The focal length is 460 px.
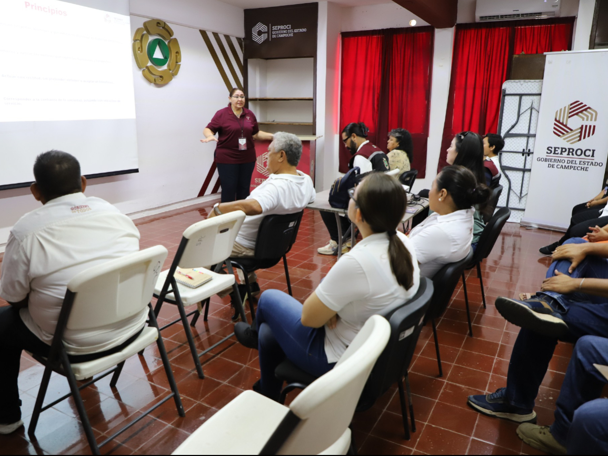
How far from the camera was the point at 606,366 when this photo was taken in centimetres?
171

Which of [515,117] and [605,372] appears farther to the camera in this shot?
[515,117]

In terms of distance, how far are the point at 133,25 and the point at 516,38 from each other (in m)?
5.19

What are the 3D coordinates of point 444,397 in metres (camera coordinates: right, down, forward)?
(0.72, 0.88, 2.39)

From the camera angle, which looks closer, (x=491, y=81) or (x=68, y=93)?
(x=68, y=93)

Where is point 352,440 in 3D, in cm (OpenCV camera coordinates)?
(17, 72, 156)

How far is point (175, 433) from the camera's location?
6.71 feet

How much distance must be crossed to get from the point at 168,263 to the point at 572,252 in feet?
11.1

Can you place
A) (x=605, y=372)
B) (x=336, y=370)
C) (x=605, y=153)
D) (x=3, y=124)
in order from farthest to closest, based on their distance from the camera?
(x=605, y=153)
(x=3, y=124)
(x=605, y=372)
(x=336, y=370)

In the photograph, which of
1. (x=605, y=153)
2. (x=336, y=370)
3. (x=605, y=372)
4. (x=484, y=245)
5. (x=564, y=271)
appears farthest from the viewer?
(x=605, y=153)

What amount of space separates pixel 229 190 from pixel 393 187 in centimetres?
452

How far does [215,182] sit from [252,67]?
2250 mm

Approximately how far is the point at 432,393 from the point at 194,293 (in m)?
1.36

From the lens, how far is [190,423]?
83.4 inches

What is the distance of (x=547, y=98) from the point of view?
5.82m

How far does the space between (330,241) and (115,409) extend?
9.89ft

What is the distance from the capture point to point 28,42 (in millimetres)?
4521

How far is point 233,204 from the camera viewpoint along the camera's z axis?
9.42ft

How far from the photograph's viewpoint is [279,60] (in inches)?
323

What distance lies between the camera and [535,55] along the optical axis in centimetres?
608

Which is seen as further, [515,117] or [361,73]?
[361,73]

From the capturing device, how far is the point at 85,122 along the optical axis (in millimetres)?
5213

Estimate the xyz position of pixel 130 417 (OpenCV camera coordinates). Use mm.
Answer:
(-827, 906, 2156)
